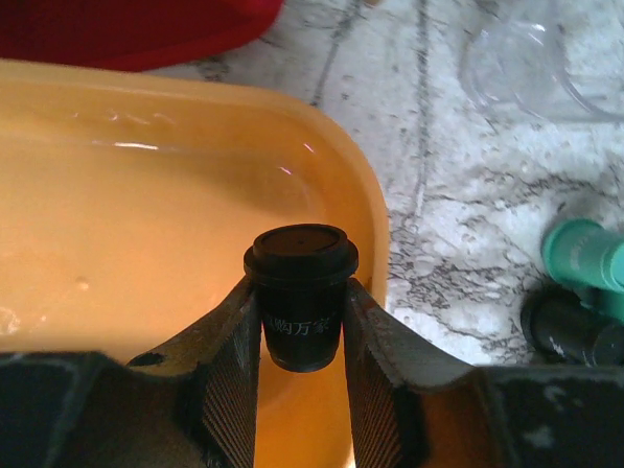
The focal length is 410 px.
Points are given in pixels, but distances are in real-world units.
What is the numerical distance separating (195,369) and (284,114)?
0.090 m

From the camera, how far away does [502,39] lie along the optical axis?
0.655 ft

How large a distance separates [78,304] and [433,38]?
210 mm

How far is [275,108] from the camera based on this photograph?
131 millimetres

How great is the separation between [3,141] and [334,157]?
143 mm

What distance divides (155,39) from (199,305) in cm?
12.1

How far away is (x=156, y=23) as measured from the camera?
174 mm

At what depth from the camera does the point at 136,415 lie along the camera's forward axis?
46 mm

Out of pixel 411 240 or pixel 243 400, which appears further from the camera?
pixel 411 240

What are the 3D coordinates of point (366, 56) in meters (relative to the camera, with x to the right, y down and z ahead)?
(0.026, -0.084, 0.193)

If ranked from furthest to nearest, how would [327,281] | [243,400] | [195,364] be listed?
[327,281] > [243,400] > [195,364]

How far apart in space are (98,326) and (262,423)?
9.3cm

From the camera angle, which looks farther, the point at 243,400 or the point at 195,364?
the point at 243,400

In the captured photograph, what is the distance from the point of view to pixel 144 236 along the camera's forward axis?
0.187m

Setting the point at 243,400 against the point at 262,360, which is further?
the point at 262,360

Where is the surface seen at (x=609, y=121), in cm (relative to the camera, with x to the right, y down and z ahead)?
(15.7, -5.9, 21.4)

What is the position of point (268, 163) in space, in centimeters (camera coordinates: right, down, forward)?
(-2.0, -3.2, 18.5)

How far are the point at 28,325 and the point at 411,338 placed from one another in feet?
0.595

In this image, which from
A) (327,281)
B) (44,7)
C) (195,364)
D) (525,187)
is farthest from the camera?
(525,187)

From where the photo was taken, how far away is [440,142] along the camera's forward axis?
20.4cm

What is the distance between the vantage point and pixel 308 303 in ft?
0.407

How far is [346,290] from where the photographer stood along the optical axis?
0.131 metres

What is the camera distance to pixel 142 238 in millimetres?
187
